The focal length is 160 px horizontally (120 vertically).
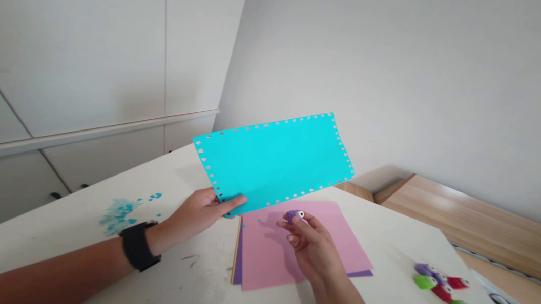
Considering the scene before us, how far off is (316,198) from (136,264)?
1.450 feet

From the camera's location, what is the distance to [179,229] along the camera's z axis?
0.241 metres

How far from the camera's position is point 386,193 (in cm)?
100.1

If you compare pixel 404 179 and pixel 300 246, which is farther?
pixel 404 179

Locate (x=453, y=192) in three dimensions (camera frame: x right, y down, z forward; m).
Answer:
(1.090, 0.321, 0.873)

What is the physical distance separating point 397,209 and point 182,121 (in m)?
1.435

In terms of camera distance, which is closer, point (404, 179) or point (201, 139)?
point (201, 139)

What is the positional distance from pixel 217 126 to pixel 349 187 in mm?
1104

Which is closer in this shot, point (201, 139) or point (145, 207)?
point (201, 139)

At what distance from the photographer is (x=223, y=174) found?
28.8 cm

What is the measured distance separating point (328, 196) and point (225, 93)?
0.906 meters

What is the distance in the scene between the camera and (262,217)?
0.384 metres

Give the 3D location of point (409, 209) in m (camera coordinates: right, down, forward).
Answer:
(0.876, 0.478, 0.943)

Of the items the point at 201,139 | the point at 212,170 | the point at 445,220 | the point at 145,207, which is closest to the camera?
the point at 201,139

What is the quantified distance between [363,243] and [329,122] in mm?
427

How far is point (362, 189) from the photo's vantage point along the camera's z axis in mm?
1154

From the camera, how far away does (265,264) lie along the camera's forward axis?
11.65 inches

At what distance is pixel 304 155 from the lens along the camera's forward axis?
13.01 inches

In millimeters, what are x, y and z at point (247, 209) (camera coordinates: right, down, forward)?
(-43, 144, 304)

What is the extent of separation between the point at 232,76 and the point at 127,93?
0.517 metres

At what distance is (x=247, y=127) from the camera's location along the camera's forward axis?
0.941 ft

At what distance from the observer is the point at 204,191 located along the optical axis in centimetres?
28.5

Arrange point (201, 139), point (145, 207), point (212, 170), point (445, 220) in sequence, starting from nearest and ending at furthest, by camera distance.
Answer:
point (201, 139) < point (212, 170) < point (145, 207) < point (445, 220)
